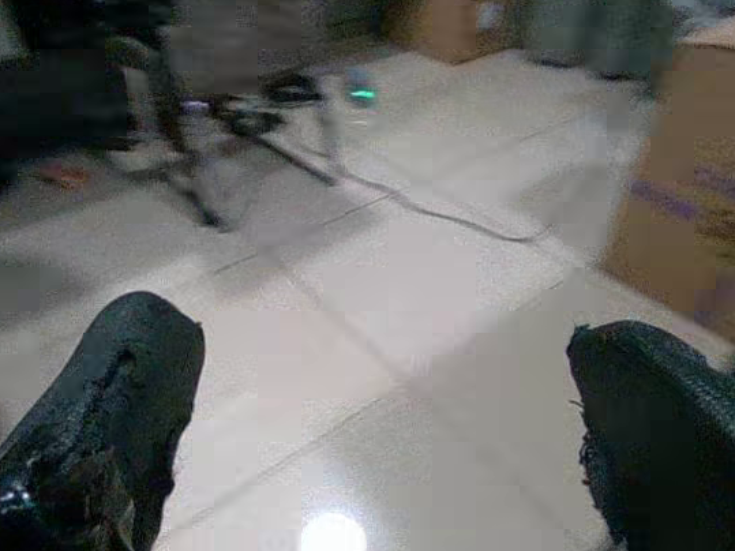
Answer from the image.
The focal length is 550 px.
What depth would a depth sensor at the camera report for the point at (265, 506)? Reply in plain English. Answer: I'd say 84.5 cm.
Does the point at (345, 396) lie beyond 60 cm of the camera? Return a boolean. Answer: True
Ranking the point at (310, 283) and the point at (692, 267) by distance from the camera, which comes out farther? Reply in plain English. Answer: Farther: the point at (310, 283)
From the camera, how far is the point at (649, 304)? Reply in plain English. Answer: That's 115.1 cm.
Which would the camera see as farther away: the point at (467, 487) or the point at (652, 222)? Reply in plain English. Answer: The point at (652, 222) is further.
Give an estimate of the distance between the point at (692, 267) and the point at (652, 222). Reply in plain English. Answer: Estimated: 10.9 cm.
